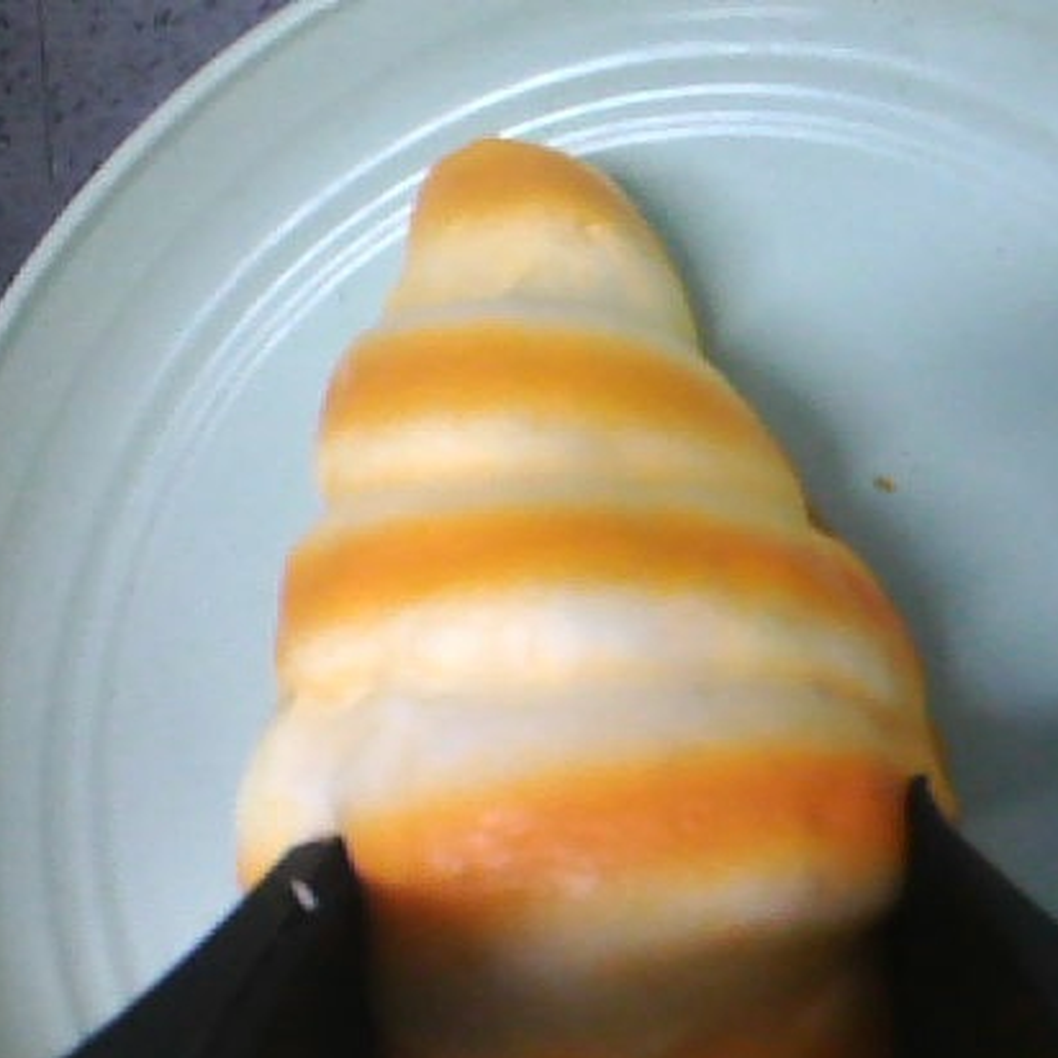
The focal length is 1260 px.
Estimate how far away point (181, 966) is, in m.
0.091
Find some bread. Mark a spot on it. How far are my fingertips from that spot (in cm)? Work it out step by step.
Where the fingertips would meet: pixel (630, 933), depth ≈ 11.7 cm
Bread: pixel (602, 717), depth ≈ 10.5 cm
Forward = object depth - fingertip depth = 10.5 - 11.7 = -1.2 cm
Right of the fingertips ≈ -0.3 cm
Down from the fingertips ≈ -2.1 cm
Straight-line distance = √(forward² + right² + down²) = √((-1.2)² + (-0.3)² + (-2.1)²) = 2.4 cm
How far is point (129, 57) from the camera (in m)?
0.218
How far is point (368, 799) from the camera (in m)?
0.106
